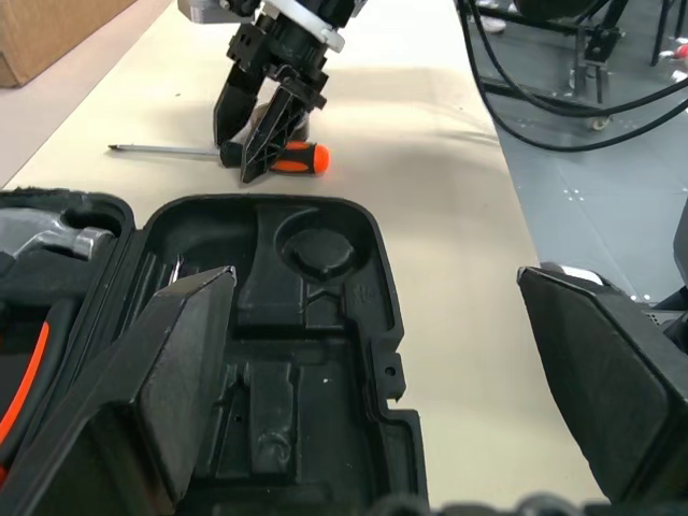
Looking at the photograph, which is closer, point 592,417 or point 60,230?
point 592,417

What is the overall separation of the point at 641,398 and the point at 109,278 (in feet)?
0.762

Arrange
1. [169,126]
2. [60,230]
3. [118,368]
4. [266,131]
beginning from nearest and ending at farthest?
[118,368] → [60,230] → [266,131] → [169,126]

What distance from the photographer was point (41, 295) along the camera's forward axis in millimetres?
216

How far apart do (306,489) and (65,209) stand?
213 millimetres

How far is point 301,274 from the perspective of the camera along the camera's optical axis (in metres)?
0.248

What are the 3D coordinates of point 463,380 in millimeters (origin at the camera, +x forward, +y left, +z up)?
(230, -63, -65)

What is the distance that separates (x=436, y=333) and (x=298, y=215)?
0.110 m

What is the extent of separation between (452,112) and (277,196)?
8.62 inches

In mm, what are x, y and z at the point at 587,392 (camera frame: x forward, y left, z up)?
(76, -43, -24)

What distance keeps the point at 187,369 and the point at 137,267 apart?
17.8 cm

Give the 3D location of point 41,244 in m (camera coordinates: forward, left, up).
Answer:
(0.240, 0.173, 0.009)

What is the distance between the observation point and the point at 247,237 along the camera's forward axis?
0.267 m

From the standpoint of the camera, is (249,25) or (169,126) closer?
(249,25)

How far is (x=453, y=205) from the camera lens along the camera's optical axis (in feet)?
1.039

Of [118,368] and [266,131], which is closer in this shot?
[118,368]

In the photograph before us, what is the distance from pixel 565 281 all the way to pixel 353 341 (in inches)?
5.82

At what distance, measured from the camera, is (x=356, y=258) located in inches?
10.07

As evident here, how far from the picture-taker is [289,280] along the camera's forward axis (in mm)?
238

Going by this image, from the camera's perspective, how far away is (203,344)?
81 mm

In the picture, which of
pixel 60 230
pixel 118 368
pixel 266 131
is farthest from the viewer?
pixel 266 131

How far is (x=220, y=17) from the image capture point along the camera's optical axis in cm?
27.8

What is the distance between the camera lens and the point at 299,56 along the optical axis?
0.922 ft
